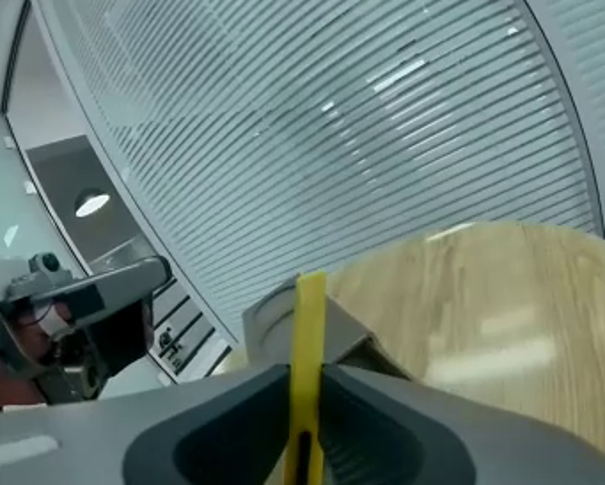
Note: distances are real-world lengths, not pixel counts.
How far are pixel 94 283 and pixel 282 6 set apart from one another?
59.4cm

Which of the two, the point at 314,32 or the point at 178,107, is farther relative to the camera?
the point at 178,107

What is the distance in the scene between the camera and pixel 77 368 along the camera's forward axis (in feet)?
0.556

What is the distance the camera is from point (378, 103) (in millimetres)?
468

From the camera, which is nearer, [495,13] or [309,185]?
[495,13]

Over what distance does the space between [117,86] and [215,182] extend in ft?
1.593

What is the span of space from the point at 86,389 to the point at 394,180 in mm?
563

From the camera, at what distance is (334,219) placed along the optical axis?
0.616 m

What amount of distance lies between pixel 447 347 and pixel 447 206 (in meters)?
0.315

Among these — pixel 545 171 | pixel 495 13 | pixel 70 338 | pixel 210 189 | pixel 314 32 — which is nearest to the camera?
pixel 70 338

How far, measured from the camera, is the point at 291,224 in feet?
2.196

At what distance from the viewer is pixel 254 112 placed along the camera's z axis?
576 mm

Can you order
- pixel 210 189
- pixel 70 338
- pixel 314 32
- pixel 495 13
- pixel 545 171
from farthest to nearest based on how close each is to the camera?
pixel 210 189 → pixel 314 32 → pixel 545 171 → pixel 495 13 → pixel 70 338

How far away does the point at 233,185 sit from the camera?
2.253ft

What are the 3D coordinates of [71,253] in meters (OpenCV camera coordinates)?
(-1.477, 0.076, 1.418)

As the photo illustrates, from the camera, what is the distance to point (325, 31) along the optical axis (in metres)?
0.440

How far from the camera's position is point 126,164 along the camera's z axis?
810mm

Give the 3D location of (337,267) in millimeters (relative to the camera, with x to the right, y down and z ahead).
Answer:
(89, 63, 671)

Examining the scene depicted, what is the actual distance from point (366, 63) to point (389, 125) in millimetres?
127

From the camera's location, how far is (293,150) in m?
0.582

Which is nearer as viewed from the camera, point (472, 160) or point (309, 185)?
point (472, 160)

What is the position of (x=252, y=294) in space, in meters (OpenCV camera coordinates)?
(-0.157, 0.163, 0.833)

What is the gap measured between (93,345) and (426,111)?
0.582 meters
